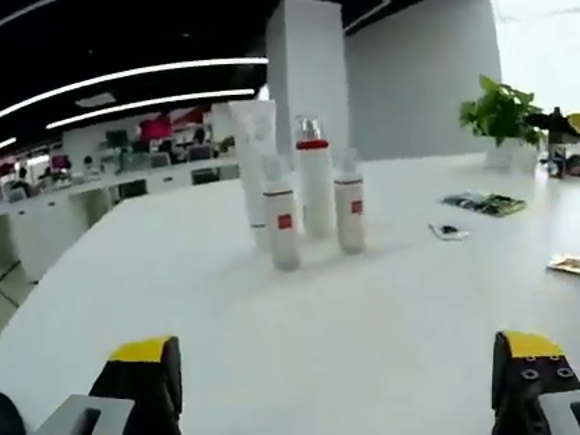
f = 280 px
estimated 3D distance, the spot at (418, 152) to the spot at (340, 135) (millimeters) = 925
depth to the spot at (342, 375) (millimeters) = 148
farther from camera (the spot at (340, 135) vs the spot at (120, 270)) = spot at (340, 135)
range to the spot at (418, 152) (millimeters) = 2958
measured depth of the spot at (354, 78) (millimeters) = 3720
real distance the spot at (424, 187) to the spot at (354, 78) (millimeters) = 3716
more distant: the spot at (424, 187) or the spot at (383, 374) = spot at (424, 187)
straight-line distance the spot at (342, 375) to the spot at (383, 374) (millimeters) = 25
